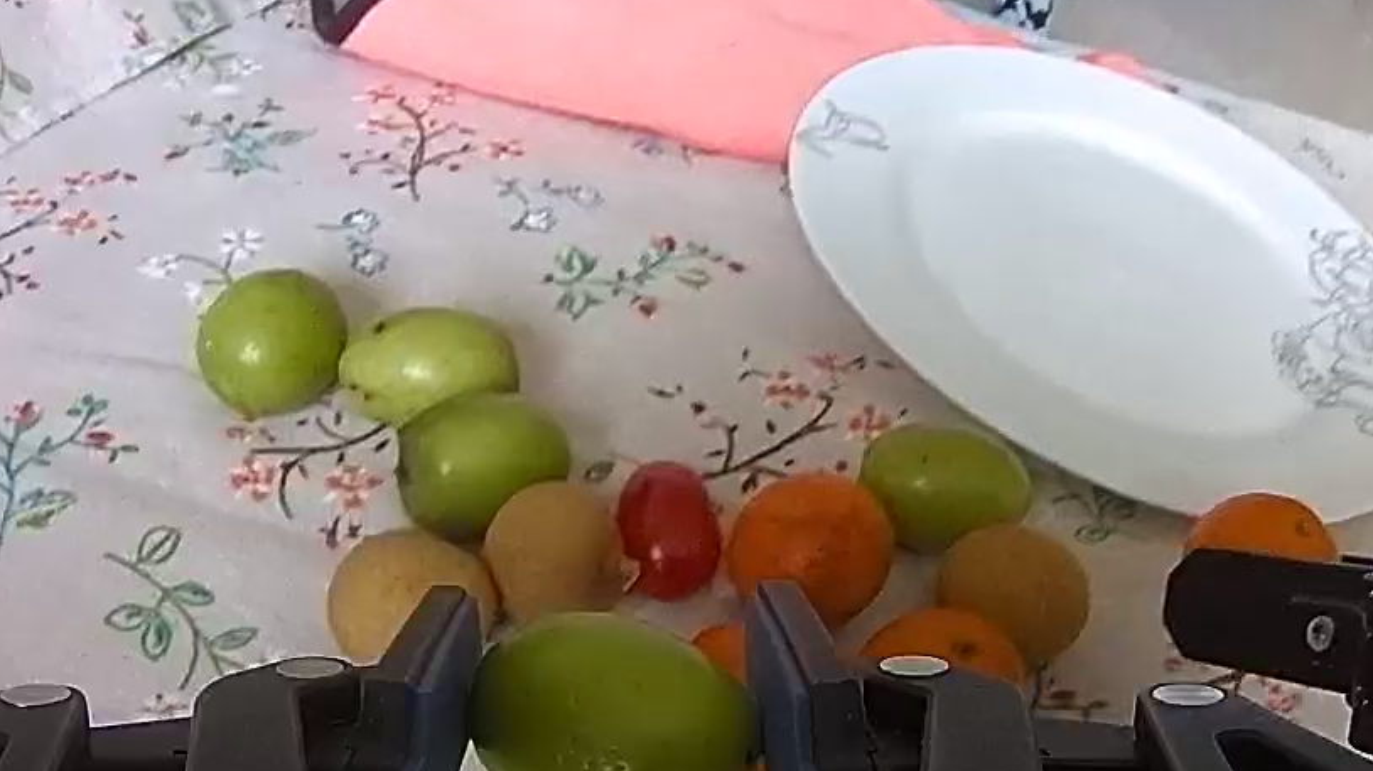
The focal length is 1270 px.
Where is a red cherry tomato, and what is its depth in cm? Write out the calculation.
Pixel: (672, 533)
Opposite edges: (653, 462), (686, 598)
Size in pixels = √((686 − 653)² + (598 − 462)²) = 140 px
True size ≈ 2.8 cm
Distance = focal length × true size ÷ size in pixels = 1270 × 2.8 ÷ 140 = 25.4 cm
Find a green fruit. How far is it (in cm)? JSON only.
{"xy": [606, 724], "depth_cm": 12.5}
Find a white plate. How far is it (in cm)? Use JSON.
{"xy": [1112, 275], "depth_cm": 34.5}
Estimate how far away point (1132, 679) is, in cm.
23.9
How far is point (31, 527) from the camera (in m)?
0.232
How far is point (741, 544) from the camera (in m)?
0.236
